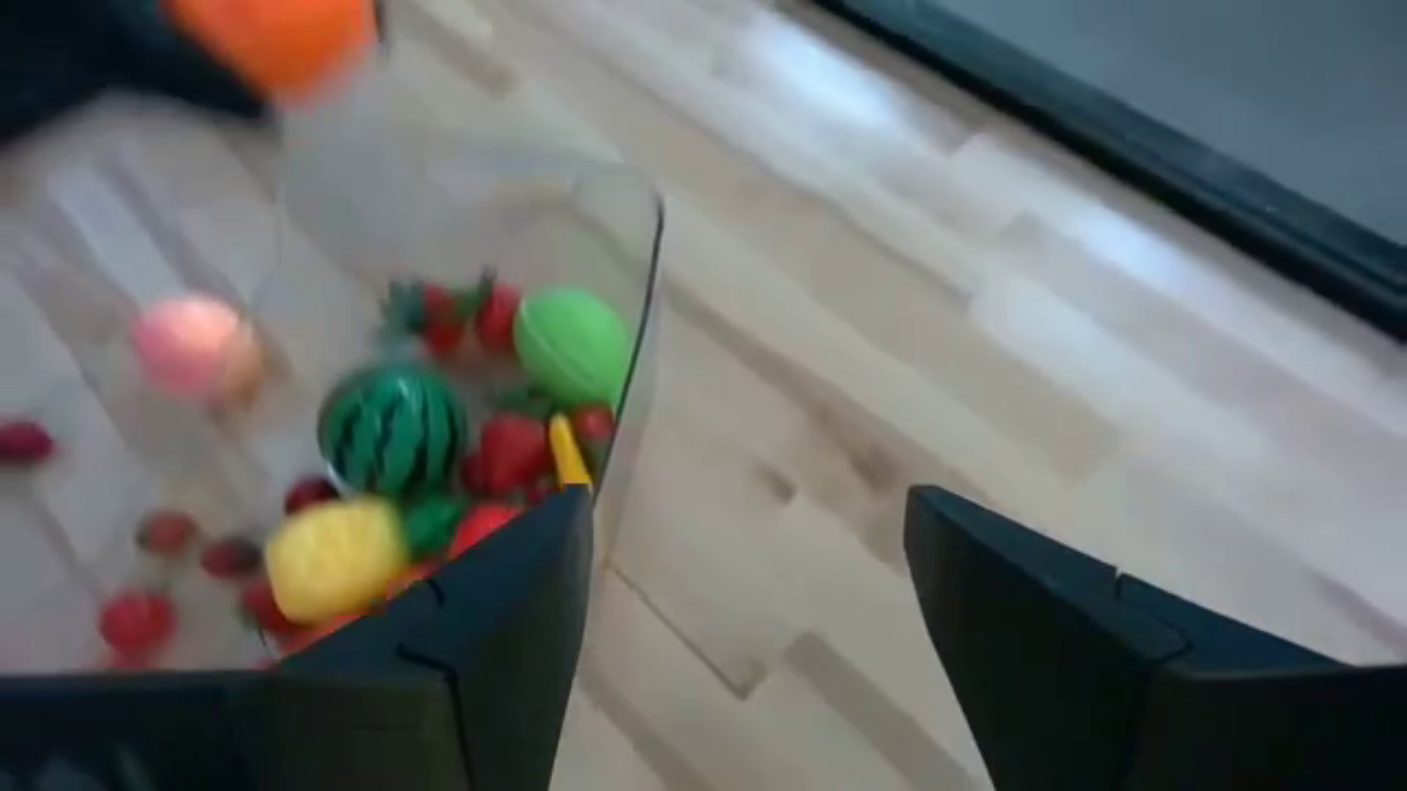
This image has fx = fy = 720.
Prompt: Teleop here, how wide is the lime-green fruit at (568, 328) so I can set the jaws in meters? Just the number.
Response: 0.054

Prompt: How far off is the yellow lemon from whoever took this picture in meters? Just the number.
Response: 0.287

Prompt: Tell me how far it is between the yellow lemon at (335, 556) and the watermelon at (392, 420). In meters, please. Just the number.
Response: 0.059

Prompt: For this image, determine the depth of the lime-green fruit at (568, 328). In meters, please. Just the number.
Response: 0.333

